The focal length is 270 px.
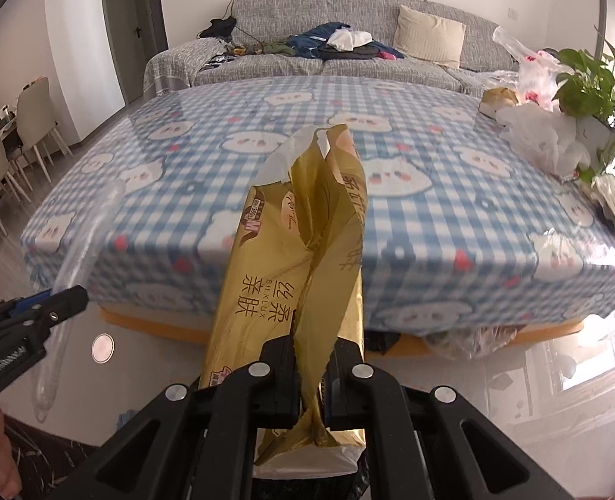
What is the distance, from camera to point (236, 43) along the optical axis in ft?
4.191

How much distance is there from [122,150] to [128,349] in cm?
54.6

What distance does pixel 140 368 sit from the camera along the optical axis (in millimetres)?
570

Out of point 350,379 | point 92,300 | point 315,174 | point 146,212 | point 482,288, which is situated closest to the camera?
point 350,379

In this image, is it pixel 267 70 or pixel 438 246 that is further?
pixel 267 70

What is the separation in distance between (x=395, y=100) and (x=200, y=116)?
0.392m

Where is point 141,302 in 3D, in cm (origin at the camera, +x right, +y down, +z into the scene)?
(-24.5, 7.6, 33.1)

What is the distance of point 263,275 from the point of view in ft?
0.484

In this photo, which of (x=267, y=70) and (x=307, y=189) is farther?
(x=267, y=70)

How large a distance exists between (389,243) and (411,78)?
3.650 ft

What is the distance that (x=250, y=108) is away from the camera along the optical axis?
0.443m

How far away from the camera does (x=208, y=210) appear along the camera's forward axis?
0.256 m

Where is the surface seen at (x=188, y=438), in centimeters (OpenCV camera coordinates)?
(-3.5, 5.5, 5.8)

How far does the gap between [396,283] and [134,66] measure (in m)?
3.850

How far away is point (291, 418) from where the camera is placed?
0.066 metres

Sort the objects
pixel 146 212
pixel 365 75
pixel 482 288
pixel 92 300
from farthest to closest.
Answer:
pixel 365 75 → pixel 92 300 → pixel 146 212 → pixel 482 288

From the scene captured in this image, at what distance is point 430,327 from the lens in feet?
1.014

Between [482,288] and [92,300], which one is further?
[92,300]

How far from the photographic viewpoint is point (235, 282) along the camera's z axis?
145 millimetres

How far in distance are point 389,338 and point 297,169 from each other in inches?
15.32

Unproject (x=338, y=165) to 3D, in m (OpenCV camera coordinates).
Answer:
(0.013, -0.036, 0.110)

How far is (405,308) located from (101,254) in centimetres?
35.6

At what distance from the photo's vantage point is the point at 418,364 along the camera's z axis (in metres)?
0.567
